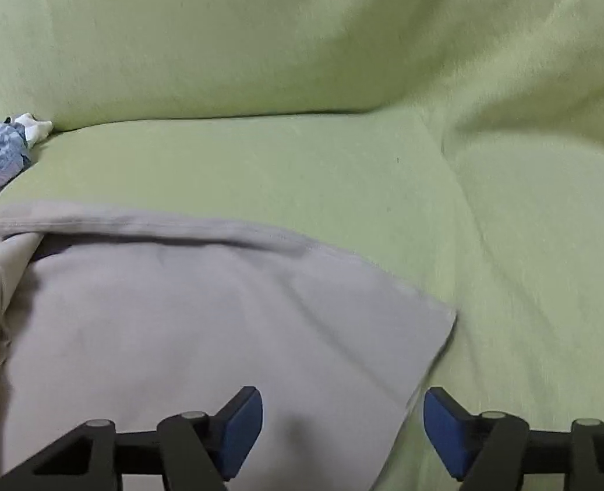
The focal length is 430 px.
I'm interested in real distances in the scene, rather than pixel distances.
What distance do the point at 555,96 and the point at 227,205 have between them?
309mm

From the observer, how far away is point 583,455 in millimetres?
64

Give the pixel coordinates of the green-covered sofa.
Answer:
(556, 280)

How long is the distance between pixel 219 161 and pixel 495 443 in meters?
0.346

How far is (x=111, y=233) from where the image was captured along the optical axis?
0.284 metres

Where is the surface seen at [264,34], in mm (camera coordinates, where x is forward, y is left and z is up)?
(423, 44, 224)

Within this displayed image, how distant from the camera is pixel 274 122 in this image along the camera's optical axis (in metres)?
0.447

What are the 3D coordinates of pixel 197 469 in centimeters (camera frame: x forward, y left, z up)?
(7.0, 2.0, -3.9)

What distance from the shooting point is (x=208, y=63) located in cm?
45.3

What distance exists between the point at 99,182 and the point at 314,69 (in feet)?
0.801

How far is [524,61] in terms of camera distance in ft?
1.123

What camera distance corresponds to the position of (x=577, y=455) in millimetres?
65

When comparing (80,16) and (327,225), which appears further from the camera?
(80,16)

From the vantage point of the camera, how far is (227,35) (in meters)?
0.431

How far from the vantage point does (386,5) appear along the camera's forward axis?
0.383 meters

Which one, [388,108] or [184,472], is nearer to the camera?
[184,472]

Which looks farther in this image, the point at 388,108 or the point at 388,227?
the point at 388,108

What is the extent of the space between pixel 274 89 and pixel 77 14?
0.288 meters
